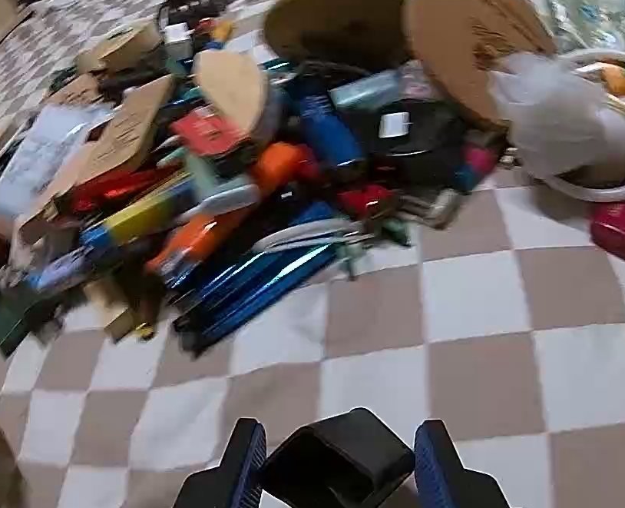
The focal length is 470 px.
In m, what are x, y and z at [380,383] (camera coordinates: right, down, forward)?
(0.024, 0.045, 0.163)

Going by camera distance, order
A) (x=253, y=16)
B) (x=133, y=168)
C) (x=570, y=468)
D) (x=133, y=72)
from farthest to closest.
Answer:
(x=253, y=16) → (x=133, y=72) → (x=133, y=168) → (x=570, y=468)

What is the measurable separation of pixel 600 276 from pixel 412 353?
81 millimetres

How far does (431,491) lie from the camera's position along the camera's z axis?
3.51 inches

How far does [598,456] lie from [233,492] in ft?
0.37

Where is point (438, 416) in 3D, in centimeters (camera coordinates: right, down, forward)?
(4.2, 5.3, 14.8)

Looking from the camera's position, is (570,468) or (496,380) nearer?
(570,468)

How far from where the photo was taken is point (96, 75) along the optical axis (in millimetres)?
422

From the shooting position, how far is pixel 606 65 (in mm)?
183

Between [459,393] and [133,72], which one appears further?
[133,72]

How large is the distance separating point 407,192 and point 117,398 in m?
0.16

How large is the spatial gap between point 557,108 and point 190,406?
186mm

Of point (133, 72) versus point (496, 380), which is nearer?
point (496, 380)

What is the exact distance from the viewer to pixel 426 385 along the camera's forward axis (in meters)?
0.16

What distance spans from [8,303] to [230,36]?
307 millimetres

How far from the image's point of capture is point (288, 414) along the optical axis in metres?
0.17

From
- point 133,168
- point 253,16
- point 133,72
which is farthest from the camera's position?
point 253,16

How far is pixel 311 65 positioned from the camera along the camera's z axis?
0.897 feet

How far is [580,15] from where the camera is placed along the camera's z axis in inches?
8.06

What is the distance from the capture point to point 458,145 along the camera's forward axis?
201 mm

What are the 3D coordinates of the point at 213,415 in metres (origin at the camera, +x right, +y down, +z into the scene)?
(-0.039, 0.062, 0.175)

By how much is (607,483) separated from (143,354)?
7.75 inches

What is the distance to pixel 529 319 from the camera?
0.16m
